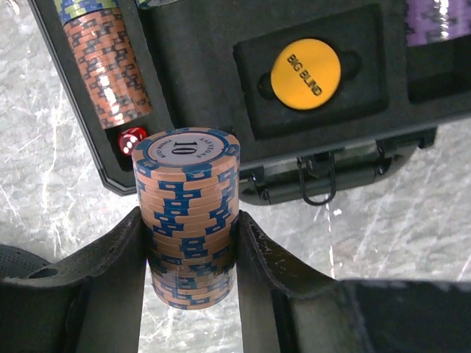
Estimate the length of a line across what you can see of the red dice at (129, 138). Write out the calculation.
Physical size ≈ 2.3 cm
Edges: (120, 150), (140, 127)
Size in pixels = √((140 − 120)² + (150 − 127)²) = 30 px
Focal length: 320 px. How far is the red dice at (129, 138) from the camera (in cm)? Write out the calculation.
Depth = focal length × physical size ÷ size in pixels = 320 × 2.3 ÷ 30 = 24.5 cm
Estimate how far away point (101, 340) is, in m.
0.070
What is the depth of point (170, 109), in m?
0.225
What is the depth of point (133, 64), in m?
0.209
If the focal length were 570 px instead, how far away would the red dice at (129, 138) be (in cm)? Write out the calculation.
Depth = focal length × physical size ÷ size in pixels = 570 × 2.3 ÷ 30 = 43.7 cm
